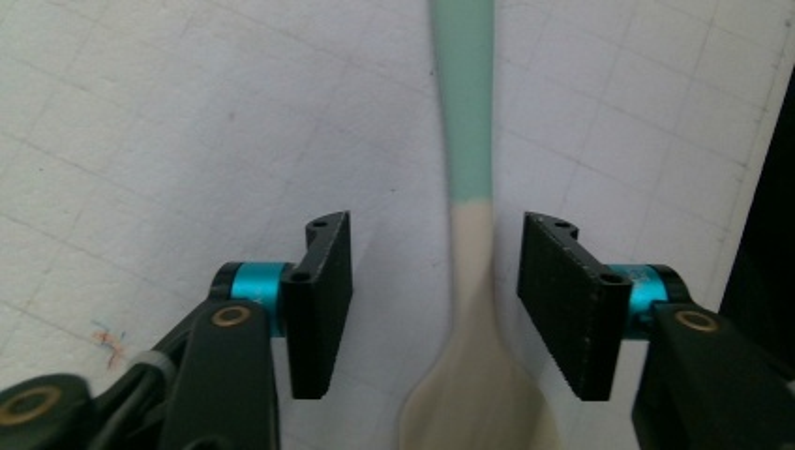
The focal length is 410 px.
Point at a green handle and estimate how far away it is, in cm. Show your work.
Location: (467, 102)
Edges: (441, 101), (490, 101)
Size in pixels = 490 - 441 = 49 px
Real size ≈ 1.4 cm
Depth = focal length · real size / size in pixels = 410 · 1.4 / 49 = 11.7 cm
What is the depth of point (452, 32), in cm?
12.0
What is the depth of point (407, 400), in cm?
10.6
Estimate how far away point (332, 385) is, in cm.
10.6
